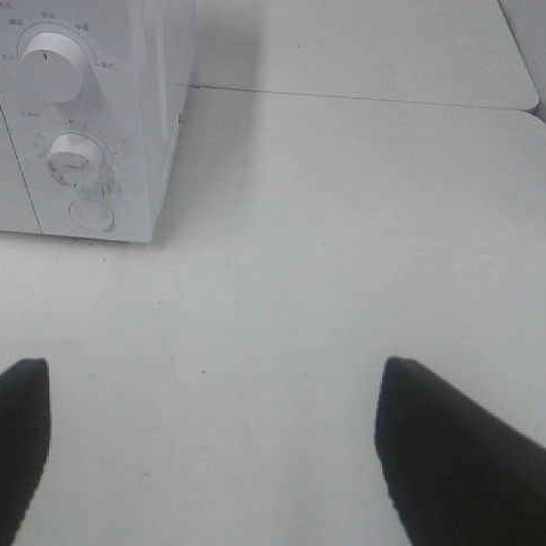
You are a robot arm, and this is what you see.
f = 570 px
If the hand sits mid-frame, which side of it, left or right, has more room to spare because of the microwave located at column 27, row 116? Right.
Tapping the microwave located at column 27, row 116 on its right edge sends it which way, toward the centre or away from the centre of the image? Away from the centre.
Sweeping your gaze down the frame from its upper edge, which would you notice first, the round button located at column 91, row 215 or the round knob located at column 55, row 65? The round knob.
